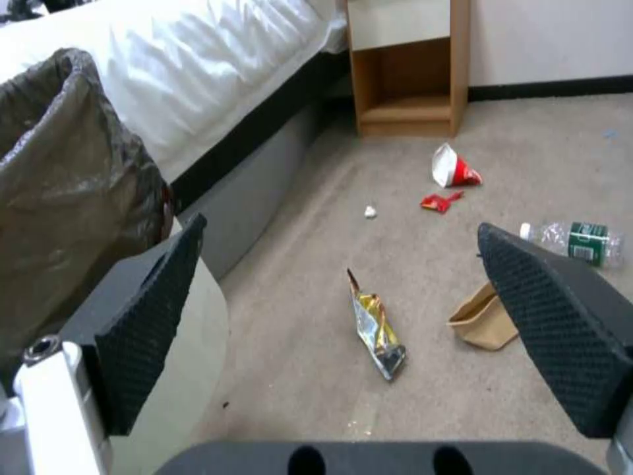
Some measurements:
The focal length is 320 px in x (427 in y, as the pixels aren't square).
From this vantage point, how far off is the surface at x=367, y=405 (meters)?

Estimated at 0.55m.

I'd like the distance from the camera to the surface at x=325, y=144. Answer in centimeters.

Maybe 139cm.

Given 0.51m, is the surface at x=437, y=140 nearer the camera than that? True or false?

false

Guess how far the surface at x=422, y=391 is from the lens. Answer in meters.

I'd say 0.55m.

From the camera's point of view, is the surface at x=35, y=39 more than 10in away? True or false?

true

